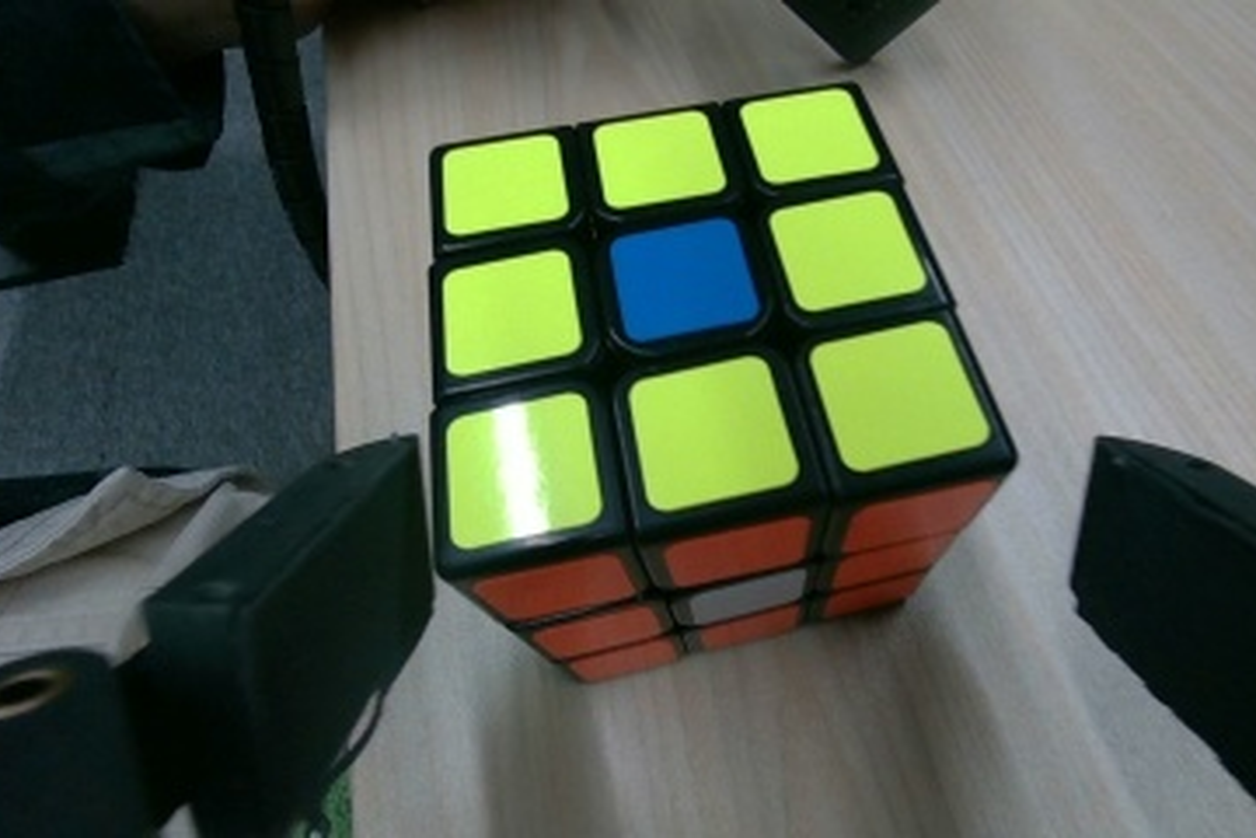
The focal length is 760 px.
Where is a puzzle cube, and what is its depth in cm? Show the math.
Position in the image: (727, 452)
Opposite edges: (435, 427), (969, 340)
Size in the image = √((969 − 435)² + (427 − 340)²) = 541 px
Actual size ≈ 5.5 cm
Distance from the camera = focal length × actual size / size in the image = 760 × 5.5 / 541 = 7.7 cm
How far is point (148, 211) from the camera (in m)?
1.11
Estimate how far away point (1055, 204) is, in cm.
16.2
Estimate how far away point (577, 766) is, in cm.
11.4
